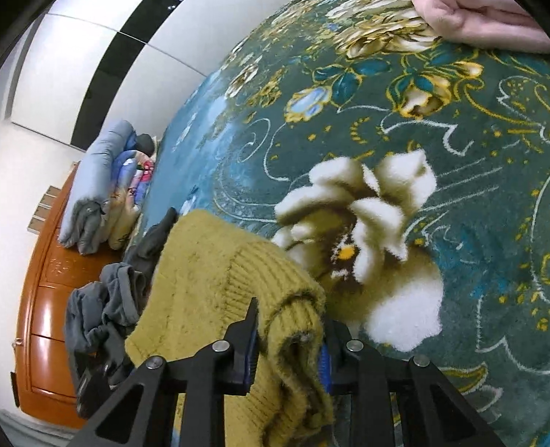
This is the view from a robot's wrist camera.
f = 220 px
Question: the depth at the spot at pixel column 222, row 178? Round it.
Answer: 35 cm

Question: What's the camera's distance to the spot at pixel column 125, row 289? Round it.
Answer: 42 cm

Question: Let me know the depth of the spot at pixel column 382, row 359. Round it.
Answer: 6 cm

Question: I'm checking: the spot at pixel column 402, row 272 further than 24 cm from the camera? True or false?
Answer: false

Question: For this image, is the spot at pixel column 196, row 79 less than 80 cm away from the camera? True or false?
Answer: false

